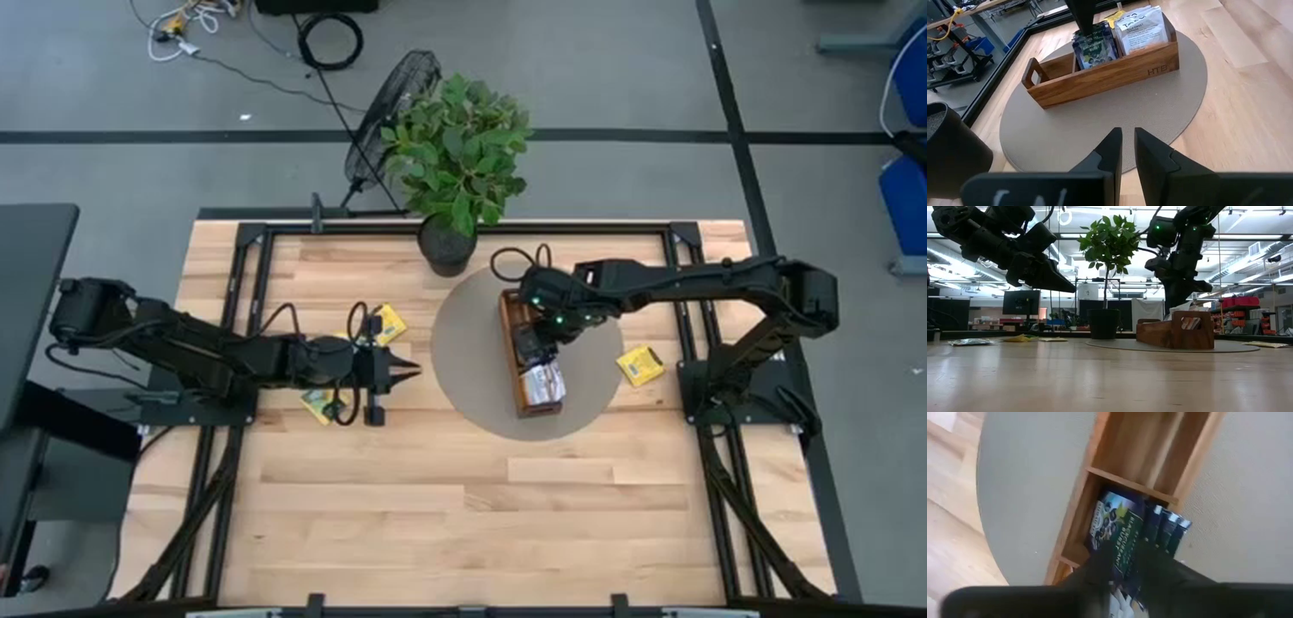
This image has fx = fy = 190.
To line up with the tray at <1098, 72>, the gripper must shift left.
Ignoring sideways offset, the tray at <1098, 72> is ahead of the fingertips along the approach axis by 18.4 cm.
